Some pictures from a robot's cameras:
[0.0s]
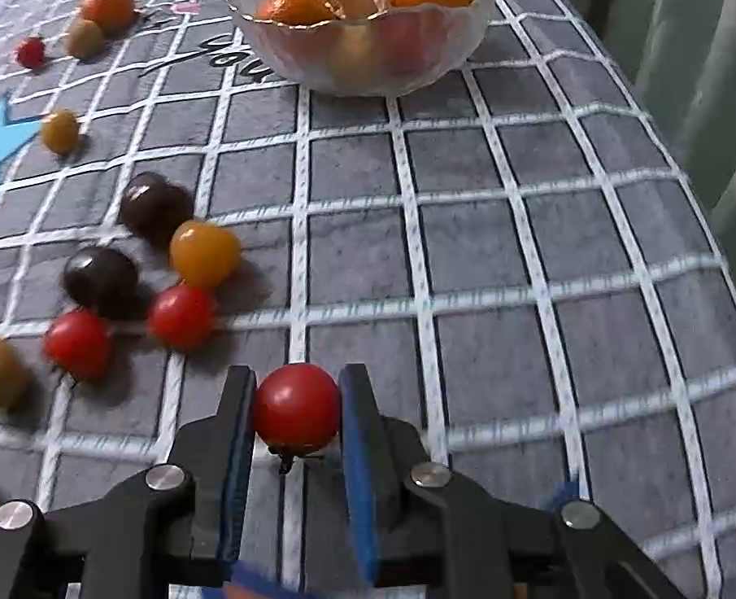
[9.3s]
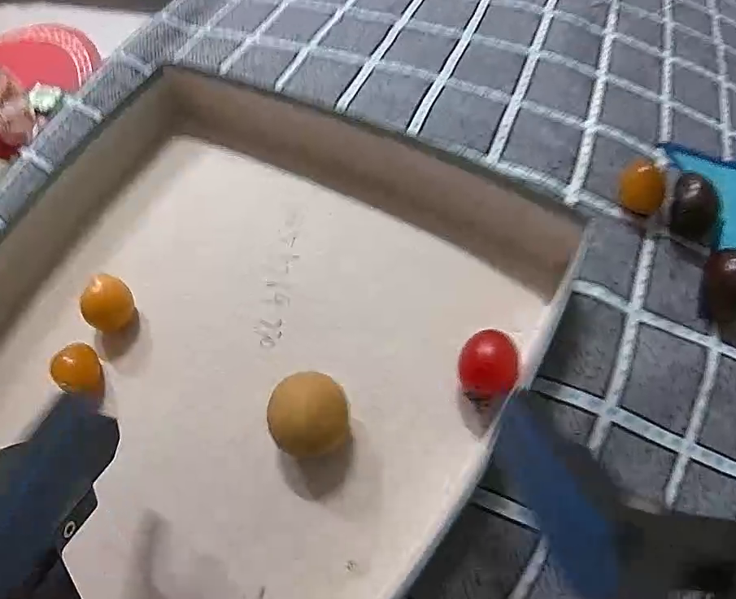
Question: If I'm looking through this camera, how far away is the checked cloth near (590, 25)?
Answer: about 248 mm

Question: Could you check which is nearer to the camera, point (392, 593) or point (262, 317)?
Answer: point (392, 593)

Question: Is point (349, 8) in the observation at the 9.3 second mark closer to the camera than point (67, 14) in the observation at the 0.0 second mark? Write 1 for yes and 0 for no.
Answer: 1

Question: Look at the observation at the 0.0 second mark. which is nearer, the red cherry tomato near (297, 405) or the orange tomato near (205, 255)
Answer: the red cherry tomato

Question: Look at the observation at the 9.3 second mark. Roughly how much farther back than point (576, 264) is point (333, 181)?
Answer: about 55 mm

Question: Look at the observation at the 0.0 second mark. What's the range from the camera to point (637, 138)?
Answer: about 188 mm

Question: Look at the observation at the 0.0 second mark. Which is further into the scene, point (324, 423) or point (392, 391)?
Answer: point (392, 391)

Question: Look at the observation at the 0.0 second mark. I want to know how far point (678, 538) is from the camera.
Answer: about 111 mm

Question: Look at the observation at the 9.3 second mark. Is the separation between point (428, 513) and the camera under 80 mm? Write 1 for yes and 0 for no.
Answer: 0

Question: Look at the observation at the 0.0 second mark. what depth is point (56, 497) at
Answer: about 125 mm

